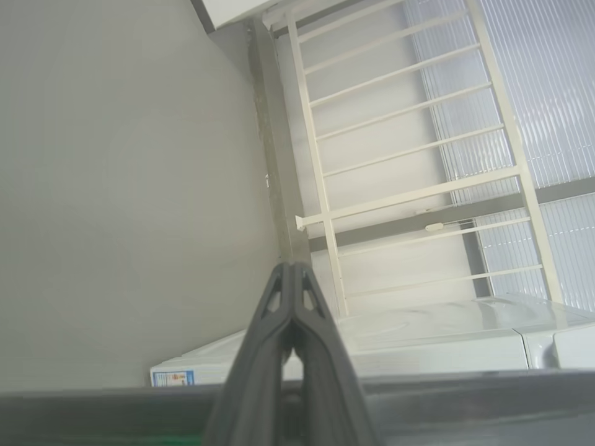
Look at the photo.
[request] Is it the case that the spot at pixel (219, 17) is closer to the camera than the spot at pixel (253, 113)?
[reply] yes
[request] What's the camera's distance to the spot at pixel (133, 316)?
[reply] The camera is 25.3 inches from the spot at pixel (133, 316).
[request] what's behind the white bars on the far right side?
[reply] ribbed translucent panels
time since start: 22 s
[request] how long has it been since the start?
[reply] it's been 22 seconds since the start.
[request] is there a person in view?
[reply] no, there's nobody in view.
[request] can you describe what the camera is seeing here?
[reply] the view is tilted, with a plain grey surface on the left and a white barred frame on the right in front of a pale wall and ribbed translucent panels. below that is a glossy white appliance-like object with a small blue and white label. the gripper's dark grey fingers point up from the bottom of the view.
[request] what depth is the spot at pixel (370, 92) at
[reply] Depth: 46.9 inches.
